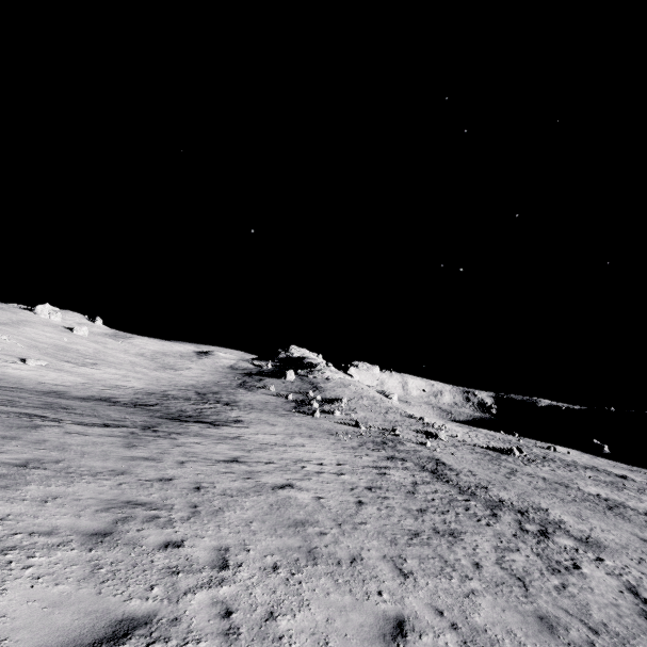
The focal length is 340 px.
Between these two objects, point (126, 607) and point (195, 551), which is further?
point (195, 551)

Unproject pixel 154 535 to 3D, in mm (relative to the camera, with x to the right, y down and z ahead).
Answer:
(-3196, 4050, 6406)

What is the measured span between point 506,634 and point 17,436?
13.4 m

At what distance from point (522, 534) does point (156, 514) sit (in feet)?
46.9

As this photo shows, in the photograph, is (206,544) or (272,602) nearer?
(272,602)

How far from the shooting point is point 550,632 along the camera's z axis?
6773 millimetres

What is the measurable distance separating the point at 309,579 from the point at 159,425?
52.3 ft

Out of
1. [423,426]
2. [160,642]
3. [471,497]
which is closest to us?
[160,642]

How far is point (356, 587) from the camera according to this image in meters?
6.47

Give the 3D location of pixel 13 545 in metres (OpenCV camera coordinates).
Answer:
(-4.50, 3.25, 4.93)

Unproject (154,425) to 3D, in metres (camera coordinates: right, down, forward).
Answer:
(-9.44, 5.84, 19.00)

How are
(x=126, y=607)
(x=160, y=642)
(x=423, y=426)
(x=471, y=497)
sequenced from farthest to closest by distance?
1. (x=423, y=426)
2. (x=471, y=497)
3. (x=126, y=607)
4. (x=160, y=642)

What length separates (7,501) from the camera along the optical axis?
6.10 metres

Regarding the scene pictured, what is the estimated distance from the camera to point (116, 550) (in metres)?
5.57

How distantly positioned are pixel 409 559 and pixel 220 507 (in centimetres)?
502

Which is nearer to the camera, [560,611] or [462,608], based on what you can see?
[462,608]

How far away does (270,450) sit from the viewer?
19554mm

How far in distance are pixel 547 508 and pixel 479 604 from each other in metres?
17.6

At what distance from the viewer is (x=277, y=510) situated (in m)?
9.83

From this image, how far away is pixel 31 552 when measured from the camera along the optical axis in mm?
4888

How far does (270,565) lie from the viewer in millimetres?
6489

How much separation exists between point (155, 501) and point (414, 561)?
6555mm

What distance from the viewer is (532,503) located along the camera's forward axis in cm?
2106
